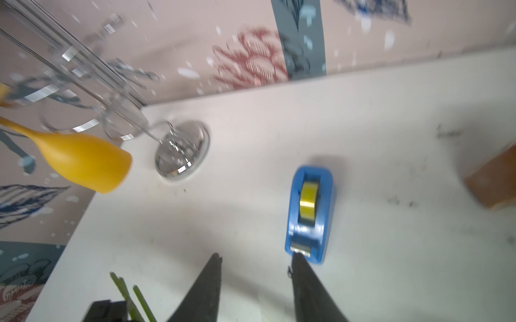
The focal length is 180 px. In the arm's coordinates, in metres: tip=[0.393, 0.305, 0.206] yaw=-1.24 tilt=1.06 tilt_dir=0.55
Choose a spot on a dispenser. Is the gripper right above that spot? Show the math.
Dispenser: pixel (309, 214)
Going straight down, the gripper lands at: (307, 273)
Gap right in the image ≈ 0.018 m
Gap up in the image ≈ 0.059 m
Image right, in the arm's axes = (cos(yaw), sin(yaw)) = (cos(-1.24), sin(-1.24)) = (0.325, -0.946)
Image up, in the arm's axes = (-sin(yaw), cos(yaw)) = (0.946, 0.325)
Move = gap right × image right + gap up × image up = 0.018 × (0.325, -0.946) + 0.059 × (0.946, 0.325) = (0.062, 0.002) m
Target = tip + move = (0.393, 0.305) + (0.062, 0.002) = (0.455, 0.307) m
Length of the move = √(0.062² + 0.002²) = 0.062 m
Lined up (within 0.02 m)? 0.062 ≥ 0.02, so no
